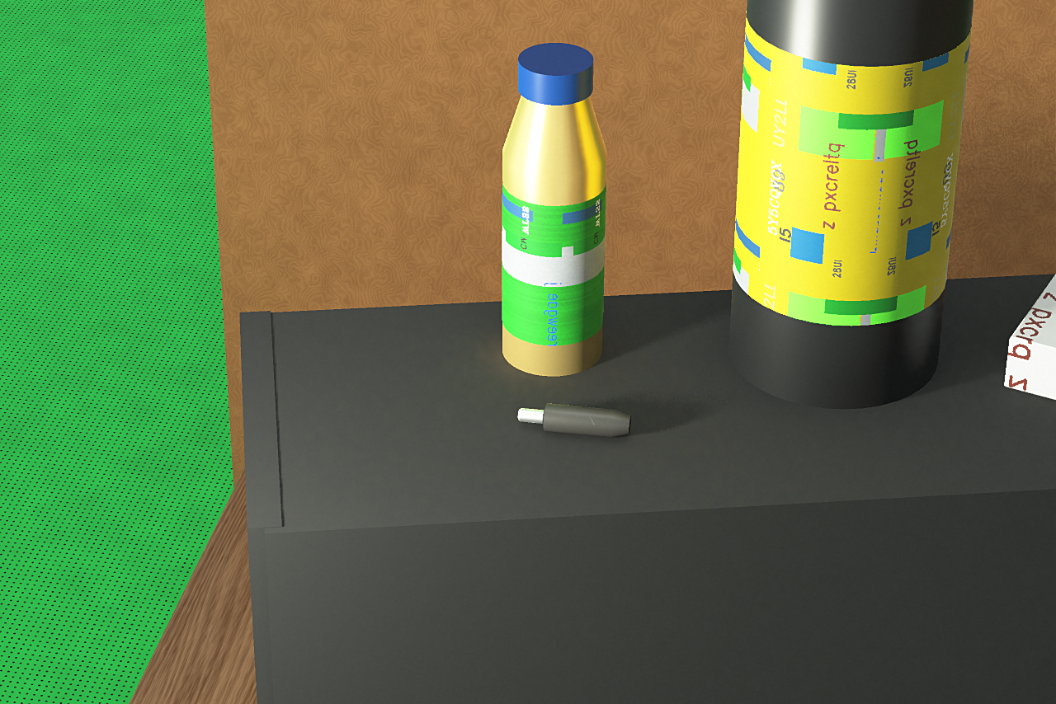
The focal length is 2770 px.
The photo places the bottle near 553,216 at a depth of 111.2 centimetres.
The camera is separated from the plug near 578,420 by 110.9 centimetres.
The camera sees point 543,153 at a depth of 110.1 centimetres.
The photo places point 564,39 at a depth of 190.3 centimetres.
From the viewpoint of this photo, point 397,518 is 106.5 centimetres away.
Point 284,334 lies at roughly 118.0 centimetres from the camera.
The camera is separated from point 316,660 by 109.1 centimetres.
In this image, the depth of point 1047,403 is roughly 113.7 centimetres.
